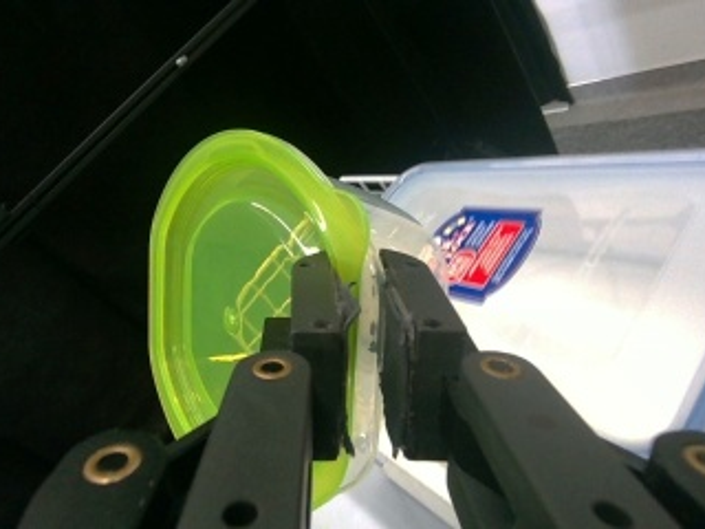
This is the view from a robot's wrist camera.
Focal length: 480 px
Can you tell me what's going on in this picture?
A black gripper is pinching the side of a translucent lime-green plastic container, with a large clear plastic container bearing a sticker beside it and a dark area behind.
For the red-and-blue label at x=485, y=252 and the spot at x=62, y=148, which is farther from the camera? Format: JSON
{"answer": "spot at x=62, y=148"}
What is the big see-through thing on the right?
It looks like a clear plastic storage container.
What's the camera's distance to the spot at x=76, y=428, in centimeters? Format: JSON
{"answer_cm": 111.3}
From the camera's point of view, is the spot at x=80, y=281 more than 250 cm away? Format: JSON
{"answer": false}
What depth would a depth sensor at the camera report for the spot at x=421, y=435, in centimeters? Format: JSON
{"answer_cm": 8.4}
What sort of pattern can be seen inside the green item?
There is a yellowish grid of crossing lines, like a wire rack showing through or reflecting in it.
